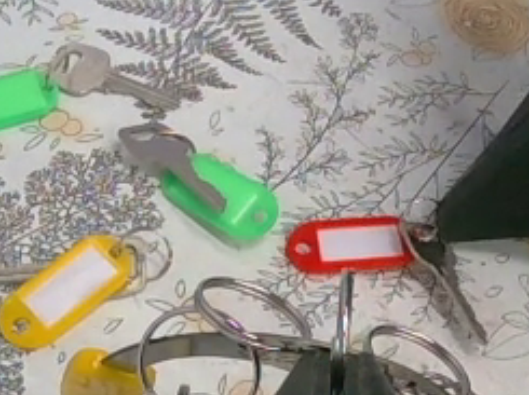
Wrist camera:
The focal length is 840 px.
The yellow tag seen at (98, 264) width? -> Probably around 2.2 cm.
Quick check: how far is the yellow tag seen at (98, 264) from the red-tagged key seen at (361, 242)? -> It's about 9.2 cm.
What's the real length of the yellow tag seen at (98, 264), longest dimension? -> Roughly 4.8 cm.
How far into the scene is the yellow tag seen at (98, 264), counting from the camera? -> 28.2 cm, roughly.
